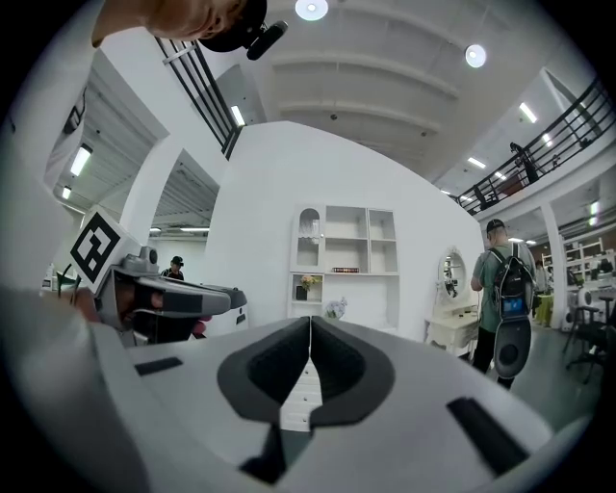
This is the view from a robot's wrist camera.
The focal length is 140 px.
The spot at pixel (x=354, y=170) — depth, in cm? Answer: 173.8
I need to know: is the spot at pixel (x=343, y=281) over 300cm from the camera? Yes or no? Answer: No.
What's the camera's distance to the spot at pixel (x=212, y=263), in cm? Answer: 152.9
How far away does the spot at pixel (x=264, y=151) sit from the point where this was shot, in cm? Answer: 186.2
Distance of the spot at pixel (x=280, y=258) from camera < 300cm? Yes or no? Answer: Yes.
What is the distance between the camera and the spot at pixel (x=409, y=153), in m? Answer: 4.247
